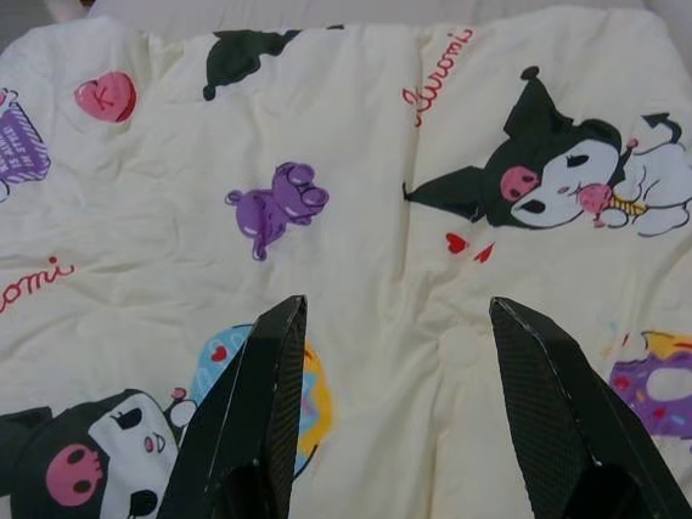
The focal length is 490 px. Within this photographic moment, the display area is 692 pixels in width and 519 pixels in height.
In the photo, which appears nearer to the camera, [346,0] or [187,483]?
[187,483]

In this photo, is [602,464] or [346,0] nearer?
[602,464]

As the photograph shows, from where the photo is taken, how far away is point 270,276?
46.0cm

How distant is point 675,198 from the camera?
1.395 feet

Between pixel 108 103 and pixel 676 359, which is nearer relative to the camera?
pixel 676 359

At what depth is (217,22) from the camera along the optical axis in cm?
74.8

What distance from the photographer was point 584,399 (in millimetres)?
77

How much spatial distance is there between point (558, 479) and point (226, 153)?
516 mm

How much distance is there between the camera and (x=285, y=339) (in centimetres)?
9.1

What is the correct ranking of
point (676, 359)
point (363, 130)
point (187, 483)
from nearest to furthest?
point (187, 483) < point (676, 359) < point (363, 130)

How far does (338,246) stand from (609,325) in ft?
0.771

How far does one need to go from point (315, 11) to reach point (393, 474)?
0.667 metres

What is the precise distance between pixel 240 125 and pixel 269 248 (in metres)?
0.169

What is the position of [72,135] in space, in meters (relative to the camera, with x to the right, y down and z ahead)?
(-0.313, -0.142, 0.581)

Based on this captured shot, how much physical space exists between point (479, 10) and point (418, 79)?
0.833 ft

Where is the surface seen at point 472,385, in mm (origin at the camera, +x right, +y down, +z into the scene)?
(95, 96, 377)

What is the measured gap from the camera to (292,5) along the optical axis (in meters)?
0.775

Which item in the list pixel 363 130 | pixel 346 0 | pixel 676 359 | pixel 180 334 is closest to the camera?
pixel 676 359

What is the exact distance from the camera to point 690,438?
313mm

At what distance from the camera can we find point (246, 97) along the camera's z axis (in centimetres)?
58.1

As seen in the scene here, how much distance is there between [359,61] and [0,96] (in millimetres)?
443

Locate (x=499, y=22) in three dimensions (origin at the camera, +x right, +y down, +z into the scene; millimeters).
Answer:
(184, -285, 598)

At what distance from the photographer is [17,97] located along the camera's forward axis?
24.45 inches
